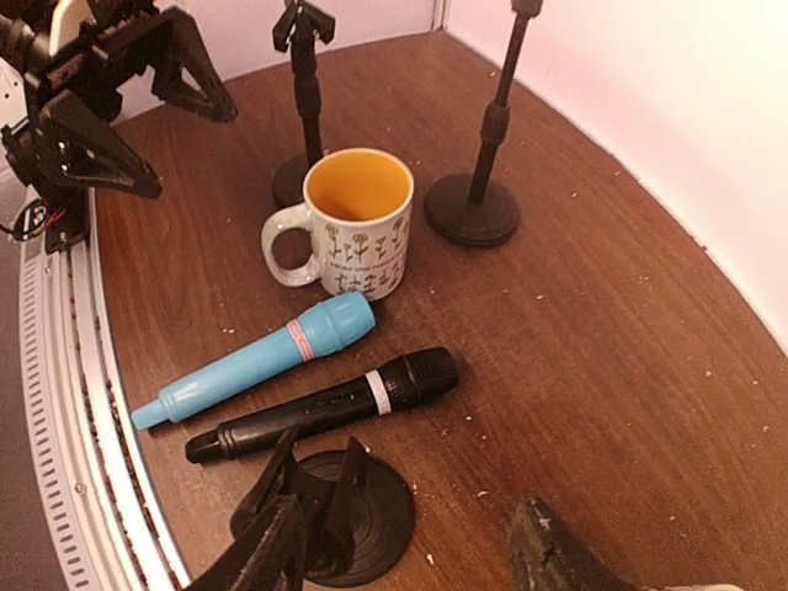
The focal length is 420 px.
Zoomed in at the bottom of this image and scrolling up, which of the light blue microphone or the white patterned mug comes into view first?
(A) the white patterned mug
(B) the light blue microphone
(B)
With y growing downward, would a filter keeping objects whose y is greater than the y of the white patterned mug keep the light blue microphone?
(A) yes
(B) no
(A)
